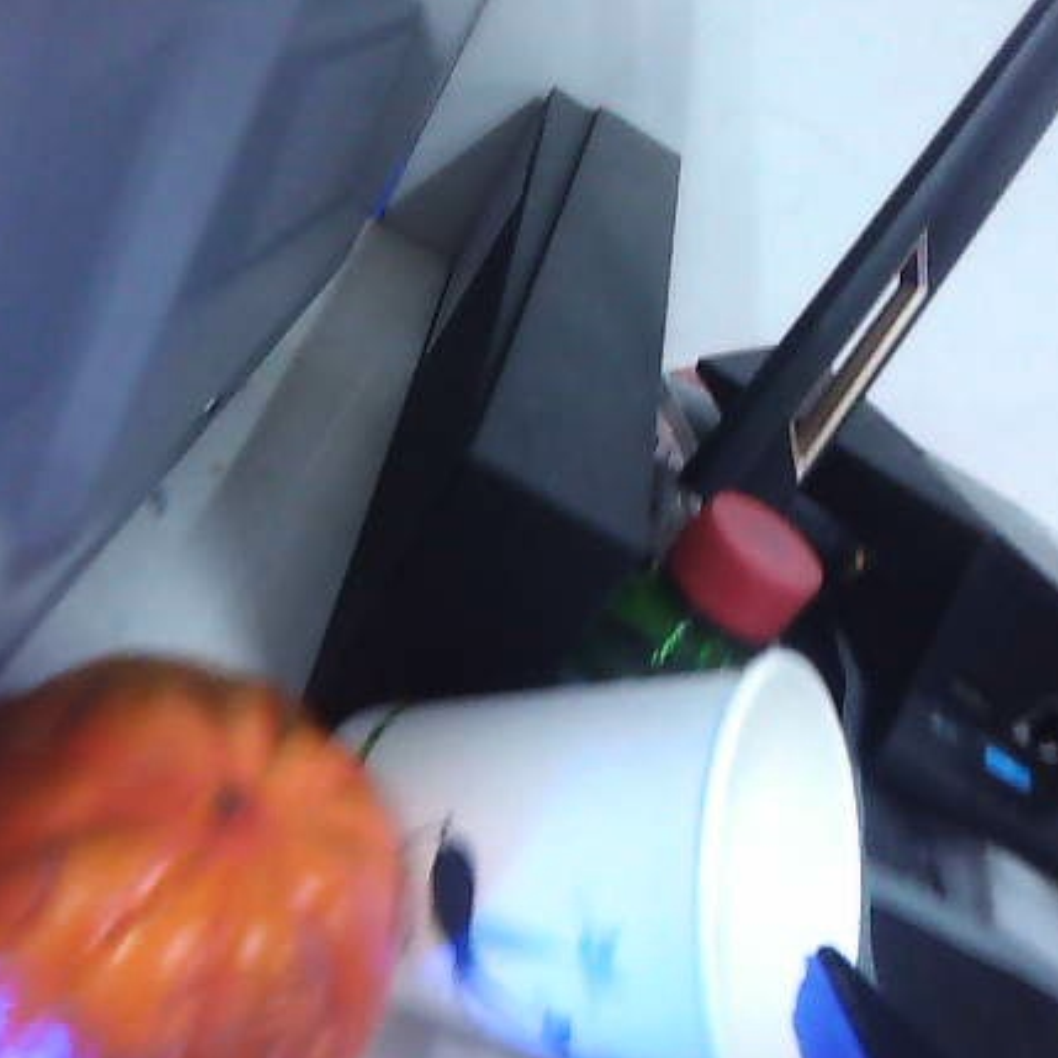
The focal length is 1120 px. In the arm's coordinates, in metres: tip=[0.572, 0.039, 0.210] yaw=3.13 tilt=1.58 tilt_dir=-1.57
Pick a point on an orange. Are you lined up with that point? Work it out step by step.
Orange: pixel (146, 886)
Where the gripper would land if it went straight down: below the picture
Error right in the picture ≈ -0.015 m
Error up in the picture ≈ 0.031 m
Picture right, in the arm's axes = (cos(yaw), sin(yaw)) = (cos(3.13), sin(3.13)) = (-1.000, 0.012)
Picture up, in the arm's axes = (-sin(yaw), cos(yaw)) = (-0.012, -1.000)
Move = error right · picture right + error up · picture up = -0.015 · (-1.000, 0.012) + 0.031 · (-0.012, -1.000) = (0.015, -0.031) m
New position = tip + move = (0.572, 0.039) + (0.015, -0.031) = (0.587, 0.008) m
Distance to move = √(0.015² + (-0.031)²) = 0.034 m
Lined up (within 0.02 m)? 0.034 ≥ 0.02, so no
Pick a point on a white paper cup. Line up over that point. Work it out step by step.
White paper cup: pixel (637, 876)
Where the gripper would land if it went straight down: below the picture
Error right in the picture ≈ 0.048 m
Error up in the picture ≈ 0.051 m
Picture right, in the arm's axes = (cos(yaw), sin(yaw)) = (cos(3.13), sin(3.13)) = (-1.000, 0.012)
Picture up, in the arm's axes = (-sin(yaw), cos(yaw)) = (-0.012, -1.000)
Move = error right · picture right + error up · picture up = 0.048 · (-1.000, 0.012) + 0.051 · (-0.012, -1.000) = (-0.049, -0.050) m
New position = tip + move = (0.572, 0.039) + (-0.049, -0.050) = (0.523, -0.011) m
Distance to move = √((-0.049)² + (-0.050)²) = 0.070 m
Lined up already (within 0.02 m)? 0.070 ≥ 0.02, so no
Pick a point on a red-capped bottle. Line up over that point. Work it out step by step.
Red-capped bottle: pixel (748, 563)
Where the gripper would land if it went straight down: below the picture
Error right in the picture ≈ 0.071 m
Error up in the picture ≈ 0.124 m
Picture right, in the arm's axes = (cos(yaw), sin(yaw)) = (cos(3.13), sin(3.13)) = (-1.000, 0.012)
Picture up, in the arm's axes = (-sin(yaw), cos(yaw)) = (-0.012, -1.000)
Move = error right · picture right + error up · picture up = 0.071 · (-1.000, 0.012) + 0.124 · (-0.012, -1.000) = (-0.072, -0.123) m
New position = tip + move = (0.572, 0.039) + (-0.072, -0.123) = (0.500, -0.084) m
Distance to move = √((-0.072)² + (-0.123)²) = 0.143 m
Lined up already (within 0.02 m)? 0.143 ≥ 0.02, so no
